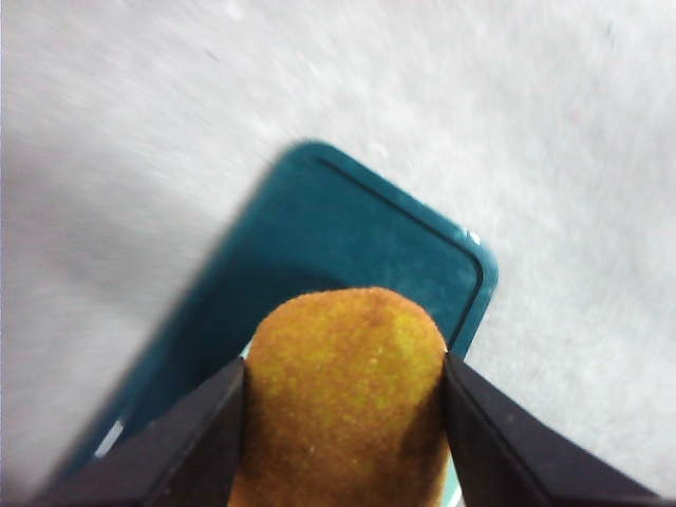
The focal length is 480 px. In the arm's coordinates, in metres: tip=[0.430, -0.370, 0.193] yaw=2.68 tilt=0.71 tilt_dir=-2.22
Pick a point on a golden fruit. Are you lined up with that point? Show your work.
Golden fruit: at (344, 392)
Going straight down, the gripper lands at: (349, 369)
Error right in the picture ~ -0.004 m
Error up in the picture ~ -0.007 m
Picture right, in the arm's axes = (cos(yaw), sin(yaw)) = (cos(2.68), sin(2.68)) = (-0.895, 0.445)
Picture up, in the arm's axes = (-sin(yaw), cos(yaw)) = (-0.445, -0.895)
Move = error right * picture right + error up * picture up = -0.004 * (-0.895, 0.445) + (-0.007) * (-0.445, -0.895) = (0.007, 0.004) m
Goal = tip + move = (0.430, -0.370) + (0.007, 0.004) = (0.437, -0.366) m
Distance to move = sqrt(0.007**2 + 0.004**2) = 0.008 m
Lined up (within 0.02 m)? 0.008 < 0.02, so yes
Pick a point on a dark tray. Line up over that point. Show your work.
Dark tray: at (349, 232)
Going straight down, the gripper lands at: (349, 369)
Error right in the picture ~ 0.025 m
Error up in the picture ~ 0.104 m
Picture right, in the arm's axes = (cos(yaw), sin(yaw)) = (cos(2.68), sin(2.68)) = (-0.895, 0.445)
Picture up, in the arm's axes = (-sin(yaw), cos(yaw)) = (-0.445, -0.895)
Move = error right * picture right + error up * picture up = 0.025 * (-0.895, 0.445) + 0.104 * (-0.445, -0.895) = (-0.069, -0.082) m
Goal = tip + move = (0.430, -0.370) + (-0.069, -0.082) = (0.361, -0.452) m
Distance to move = sqrt((-0.069)**2 + (-0.082)**2) = 0.107 m
Lined up to begin with (within 0.02 m)? 0.107 >= 0.02, so no
